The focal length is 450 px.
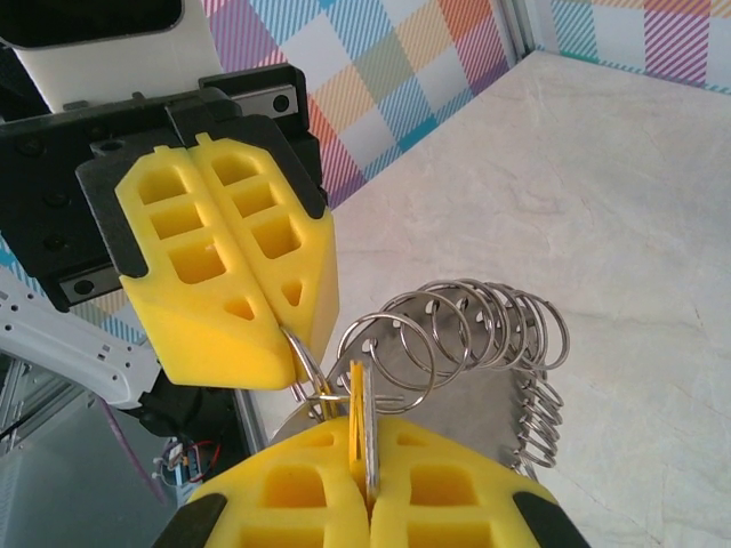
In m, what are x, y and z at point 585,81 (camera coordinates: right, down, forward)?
(0.341, -0.294, 0.674)

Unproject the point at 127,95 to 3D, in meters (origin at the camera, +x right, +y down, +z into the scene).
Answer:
(-0.068, -0.053, 0.130)

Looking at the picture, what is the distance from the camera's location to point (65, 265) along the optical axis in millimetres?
137

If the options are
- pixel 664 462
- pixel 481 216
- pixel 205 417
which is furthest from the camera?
pixel 481 216

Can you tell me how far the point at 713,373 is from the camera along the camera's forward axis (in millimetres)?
376

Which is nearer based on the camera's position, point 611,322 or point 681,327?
point 681,327

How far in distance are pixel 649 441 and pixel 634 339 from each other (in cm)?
9.6

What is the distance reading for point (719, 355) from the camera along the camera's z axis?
0.38m

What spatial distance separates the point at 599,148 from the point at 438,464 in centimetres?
62.4

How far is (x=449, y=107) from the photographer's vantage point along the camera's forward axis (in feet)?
2.82

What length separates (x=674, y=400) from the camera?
37.9 centimetres

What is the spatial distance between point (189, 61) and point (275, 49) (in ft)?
2.03

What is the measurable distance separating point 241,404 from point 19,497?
46.4 centimetres

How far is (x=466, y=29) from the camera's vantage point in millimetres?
786

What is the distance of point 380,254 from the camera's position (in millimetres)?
669

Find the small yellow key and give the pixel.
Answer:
(356, 400)

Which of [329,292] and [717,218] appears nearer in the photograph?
[329,292]

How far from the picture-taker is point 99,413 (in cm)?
77.6
